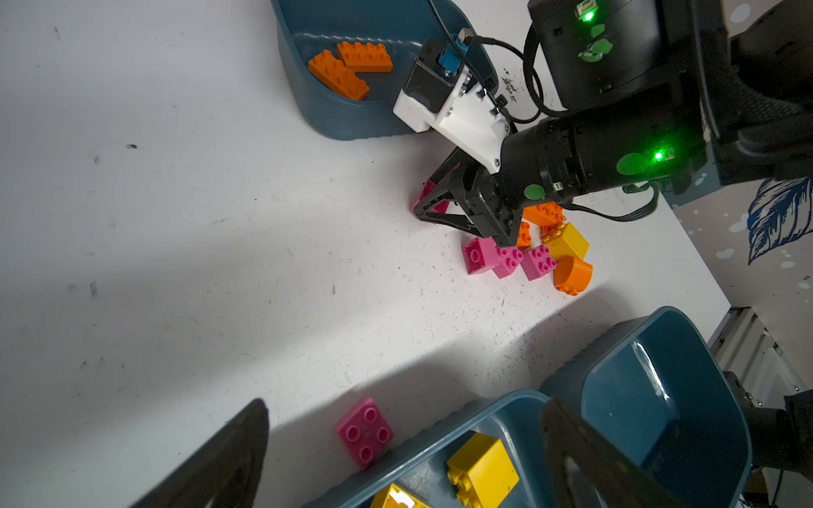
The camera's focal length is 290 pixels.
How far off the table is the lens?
The camera is 25.2 centimeters above the table.

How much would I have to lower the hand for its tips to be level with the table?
To bring its tips level with the table, the hand must descend 15.4 centimeters.

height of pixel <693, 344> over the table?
Measured up from the table, pixel <693, 344> is at 5.8 centimeters.

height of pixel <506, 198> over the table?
Measured up from the table, pixel <506, 198> is at 10.2 centimeters.

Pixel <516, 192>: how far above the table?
Relative to the table, the height of pixel <516, 192> is 11.1 centimeters.

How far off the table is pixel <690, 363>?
Pixel <690, 363> is 4.5 centimeters above the table.

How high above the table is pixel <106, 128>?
Relative to the table, the height of pixel <106, 128> is 0.0 centimeters.

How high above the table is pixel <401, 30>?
Pixel <401, 30> is 1.9 centimeters above the table.

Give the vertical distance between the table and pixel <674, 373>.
Pixel <674, 373> is 2.4 centimeters above the table.

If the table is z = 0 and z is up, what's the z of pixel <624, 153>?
Pixel <624, 153> is 17.5 centimeters above the table.

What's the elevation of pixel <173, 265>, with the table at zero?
Relative to the table, the height of pixel <173, 265> is 0.0 centimeters.

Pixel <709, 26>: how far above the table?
Pixel <709, 26> is 22.9 centimeters above the table.

